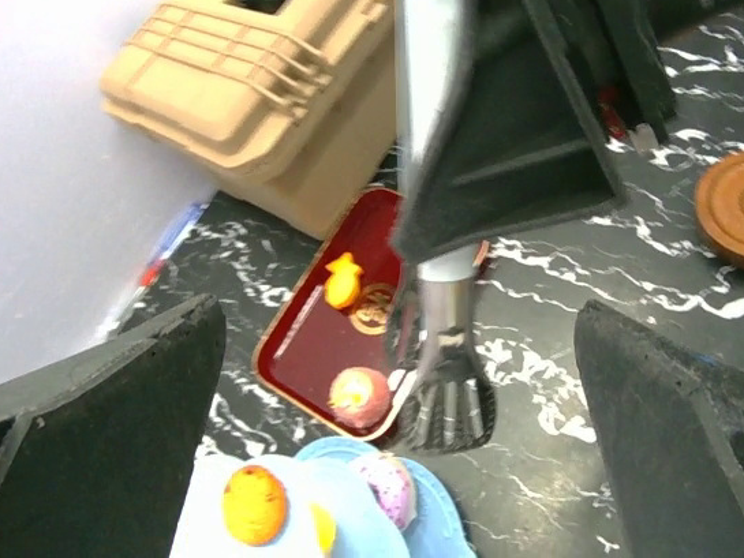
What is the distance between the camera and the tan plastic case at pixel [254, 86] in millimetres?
491 mm
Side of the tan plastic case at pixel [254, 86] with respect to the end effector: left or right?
left
